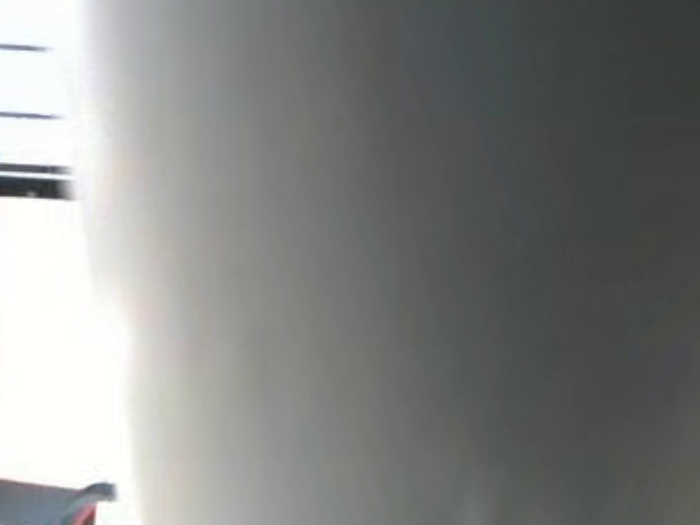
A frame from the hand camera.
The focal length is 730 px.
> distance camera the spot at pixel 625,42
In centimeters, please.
6.2
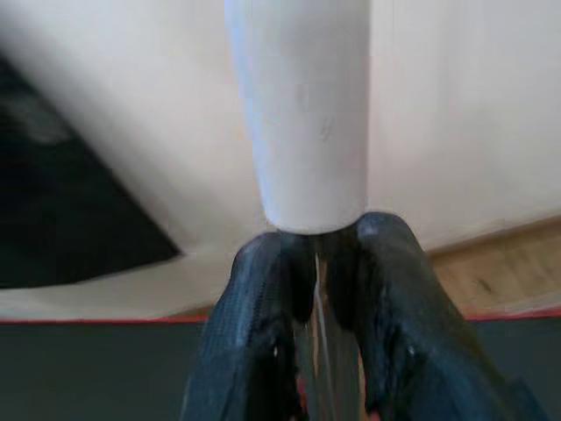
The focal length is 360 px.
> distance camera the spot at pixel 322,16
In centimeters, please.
6.1
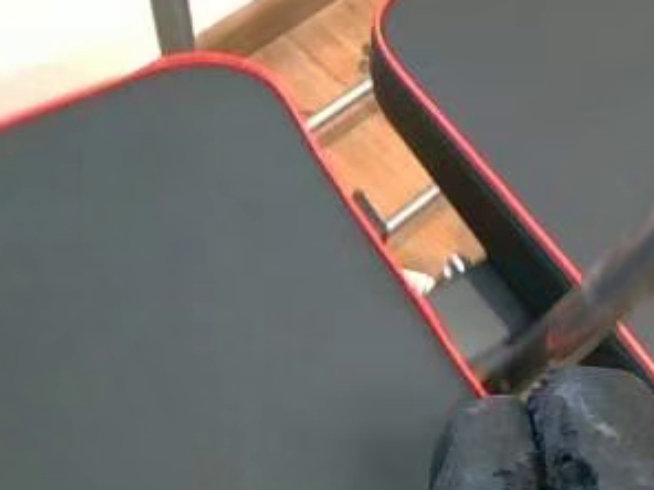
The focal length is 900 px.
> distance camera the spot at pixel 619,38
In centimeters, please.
43.6
